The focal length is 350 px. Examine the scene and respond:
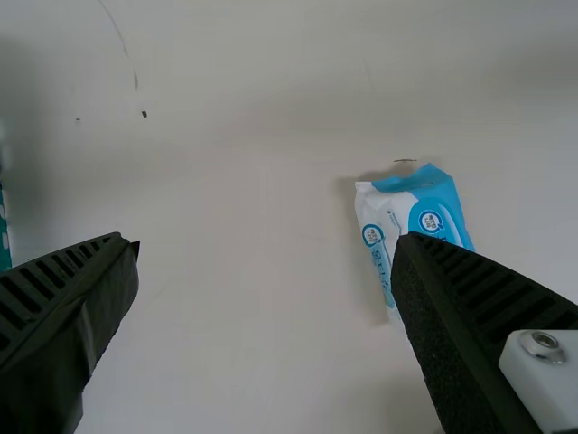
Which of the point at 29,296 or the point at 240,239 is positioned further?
the point at 240,239

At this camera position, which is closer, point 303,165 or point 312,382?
point 312,382

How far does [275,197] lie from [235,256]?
0.215 ft

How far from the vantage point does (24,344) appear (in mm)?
67

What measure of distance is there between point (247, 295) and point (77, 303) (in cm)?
23.6

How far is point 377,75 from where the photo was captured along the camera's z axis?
36.9 centimetres

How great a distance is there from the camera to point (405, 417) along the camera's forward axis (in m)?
0.31

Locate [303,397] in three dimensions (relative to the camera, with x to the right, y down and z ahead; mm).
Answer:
(13, 159, 300)

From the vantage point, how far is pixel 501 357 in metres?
0.07

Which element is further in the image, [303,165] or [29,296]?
[303,165]

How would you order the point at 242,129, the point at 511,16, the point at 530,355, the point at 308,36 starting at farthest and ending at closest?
the point at 511,16 → the point at 308,36 → the point at 242,129 → the point at 530,355

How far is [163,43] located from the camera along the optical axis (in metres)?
0.34

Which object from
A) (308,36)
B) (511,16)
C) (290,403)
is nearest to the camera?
(290,403)

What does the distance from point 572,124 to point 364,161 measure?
0.25 metres

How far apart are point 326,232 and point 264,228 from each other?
2.30 inches

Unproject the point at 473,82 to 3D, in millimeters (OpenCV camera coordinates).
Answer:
(203, -141, 384)

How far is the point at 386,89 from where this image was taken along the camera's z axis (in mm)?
367

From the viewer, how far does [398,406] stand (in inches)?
12.20

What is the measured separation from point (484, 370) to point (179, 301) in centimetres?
27.4

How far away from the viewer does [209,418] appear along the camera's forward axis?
287 mm

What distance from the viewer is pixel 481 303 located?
0.265 ft

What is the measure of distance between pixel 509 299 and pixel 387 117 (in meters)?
0.31

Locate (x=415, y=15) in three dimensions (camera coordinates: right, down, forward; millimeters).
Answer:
(142, -218, 390)
